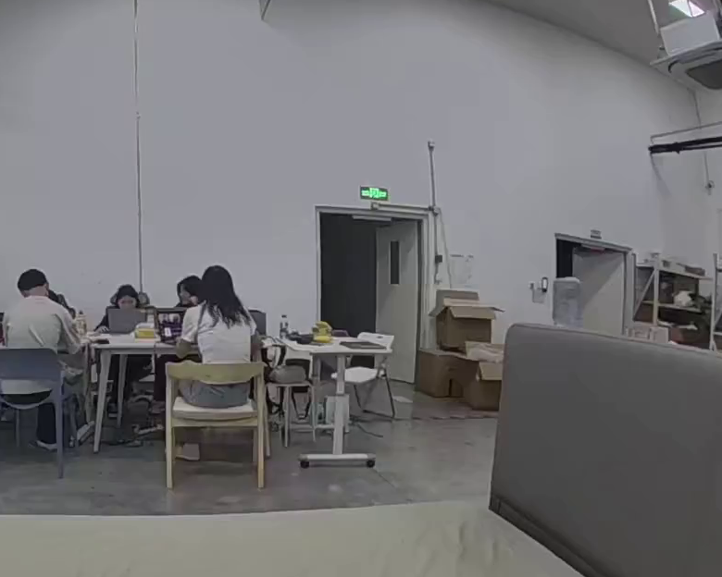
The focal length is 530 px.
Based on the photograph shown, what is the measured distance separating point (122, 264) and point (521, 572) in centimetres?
535.7

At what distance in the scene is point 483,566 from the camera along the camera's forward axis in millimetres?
1065

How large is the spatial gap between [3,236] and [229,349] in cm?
393.6

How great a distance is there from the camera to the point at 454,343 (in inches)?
250.41

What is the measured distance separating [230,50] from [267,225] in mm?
2215

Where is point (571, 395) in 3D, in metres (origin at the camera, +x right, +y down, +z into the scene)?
(0.508, 0.218, 1.202)

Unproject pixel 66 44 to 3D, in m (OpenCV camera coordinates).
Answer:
(-3.125, -3.100, 5.246)

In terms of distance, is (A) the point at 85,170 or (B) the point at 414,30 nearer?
(A) the point at 85,170

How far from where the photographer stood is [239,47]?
19.757 feet

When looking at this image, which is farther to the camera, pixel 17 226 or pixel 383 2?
pixel 383 2

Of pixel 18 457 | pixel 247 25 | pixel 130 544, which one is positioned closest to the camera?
pixel 130 544

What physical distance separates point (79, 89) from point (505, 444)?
590.0 centimetres

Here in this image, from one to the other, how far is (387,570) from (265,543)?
0.291 meters

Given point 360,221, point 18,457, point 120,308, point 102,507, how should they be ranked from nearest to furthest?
point 102,507 → point 18,457 → point 120,308 → point 360,221

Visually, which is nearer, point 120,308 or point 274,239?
point 120,308

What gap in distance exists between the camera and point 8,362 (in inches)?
97.41

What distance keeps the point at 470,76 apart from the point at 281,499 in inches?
254.82

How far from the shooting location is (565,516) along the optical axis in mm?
1153

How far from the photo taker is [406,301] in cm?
716.1

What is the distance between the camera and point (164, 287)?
5580mm

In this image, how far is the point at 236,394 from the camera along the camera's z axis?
282.4cm

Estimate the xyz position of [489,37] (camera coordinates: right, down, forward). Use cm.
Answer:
(211.7, -365.0, 738.3)

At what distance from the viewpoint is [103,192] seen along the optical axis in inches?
210.79
